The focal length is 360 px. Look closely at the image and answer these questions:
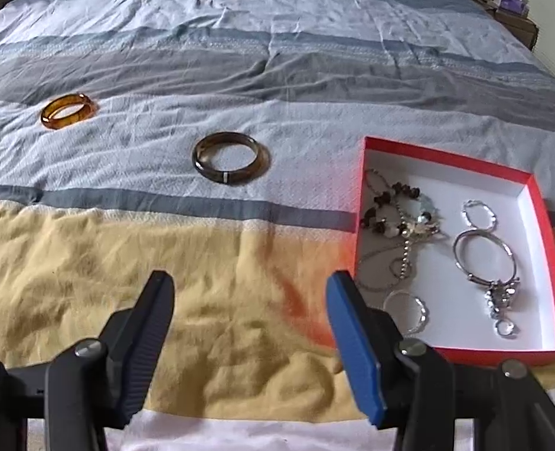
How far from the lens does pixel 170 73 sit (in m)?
0.484

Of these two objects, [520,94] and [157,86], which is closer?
[157,86]

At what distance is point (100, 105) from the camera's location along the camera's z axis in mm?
430

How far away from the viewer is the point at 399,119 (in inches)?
16.92

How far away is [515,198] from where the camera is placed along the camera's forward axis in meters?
0.353

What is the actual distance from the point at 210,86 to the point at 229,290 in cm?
31.1

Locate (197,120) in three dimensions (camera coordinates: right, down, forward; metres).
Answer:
(-0.096, -0.126, 0.415)

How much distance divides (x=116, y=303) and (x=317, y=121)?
0.998ft

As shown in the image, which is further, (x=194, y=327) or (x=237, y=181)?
(x=237, y=181)

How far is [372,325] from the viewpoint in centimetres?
9.3

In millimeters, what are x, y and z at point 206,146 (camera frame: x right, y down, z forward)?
(-77, -85, 383)

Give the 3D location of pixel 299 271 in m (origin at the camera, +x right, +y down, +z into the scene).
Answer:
(0.018, 0.038, 0.294)

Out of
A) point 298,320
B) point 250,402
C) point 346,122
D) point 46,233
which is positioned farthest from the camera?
point 346,122

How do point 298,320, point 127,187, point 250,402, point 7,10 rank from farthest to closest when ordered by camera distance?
1. point 7,10
2. point 127,187
3. point 298,320
4. point 250,402

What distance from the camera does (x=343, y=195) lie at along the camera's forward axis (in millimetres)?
349

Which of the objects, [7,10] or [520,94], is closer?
[520,94]

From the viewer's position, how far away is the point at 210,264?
0.290 meters

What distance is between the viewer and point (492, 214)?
0.338 meters

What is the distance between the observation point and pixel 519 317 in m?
0.269

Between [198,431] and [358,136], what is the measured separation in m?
0.344

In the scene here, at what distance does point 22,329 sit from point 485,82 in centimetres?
74.0

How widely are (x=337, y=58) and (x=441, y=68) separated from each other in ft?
0.646

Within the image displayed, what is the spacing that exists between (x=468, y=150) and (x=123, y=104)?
17.73 inches
